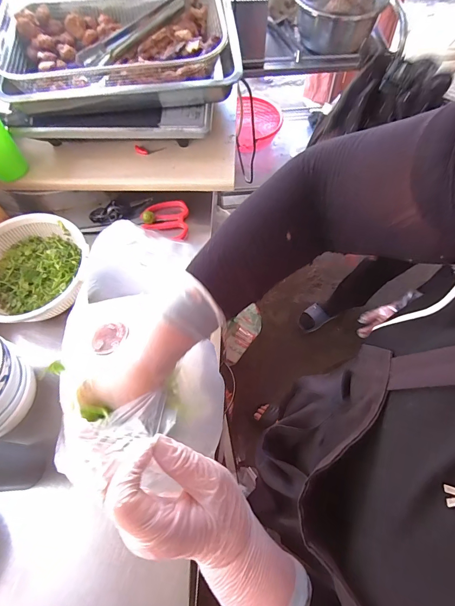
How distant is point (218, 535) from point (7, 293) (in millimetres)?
528

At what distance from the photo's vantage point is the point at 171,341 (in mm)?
281

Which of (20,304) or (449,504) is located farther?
(20,304)

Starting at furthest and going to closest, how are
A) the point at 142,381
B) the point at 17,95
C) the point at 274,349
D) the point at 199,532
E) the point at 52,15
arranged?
the point at 274,349
the point at 52,15
the point at 17,95
the point at 142,381
the point at 199,532

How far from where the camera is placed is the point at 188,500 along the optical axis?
0.208 m

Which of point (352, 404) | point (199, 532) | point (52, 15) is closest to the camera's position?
point (199, 532)

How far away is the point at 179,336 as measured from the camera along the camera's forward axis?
0.930ft

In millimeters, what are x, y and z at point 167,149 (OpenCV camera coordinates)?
(-108, -277, 623)

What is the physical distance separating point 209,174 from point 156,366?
0.432 metres

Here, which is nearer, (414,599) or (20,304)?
(414,599)

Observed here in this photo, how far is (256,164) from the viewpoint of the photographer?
1.410 meters

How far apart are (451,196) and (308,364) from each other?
112.0 centimetres

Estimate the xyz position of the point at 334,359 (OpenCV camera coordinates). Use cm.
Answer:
(43.7, 24.0, 125.8)

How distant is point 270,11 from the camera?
108.8 centimetres

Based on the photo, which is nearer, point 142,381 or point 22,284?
point 142,381

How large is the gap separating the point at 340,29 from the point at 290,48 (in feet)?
0.469

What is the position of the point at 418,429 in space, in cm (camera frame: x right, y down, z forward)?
(11.7, 7.9, 18.3)

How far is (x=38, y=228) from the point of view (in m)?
0.586

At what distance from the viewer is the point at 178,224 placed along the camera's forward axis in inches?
24.45

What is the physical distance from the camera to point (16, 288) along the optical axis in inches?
21.86

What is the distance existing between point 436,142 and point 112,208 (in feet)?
1.821

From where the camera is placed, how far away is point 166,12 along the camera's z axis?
61.4cm

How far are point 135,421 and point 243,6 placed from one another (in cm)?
106.9
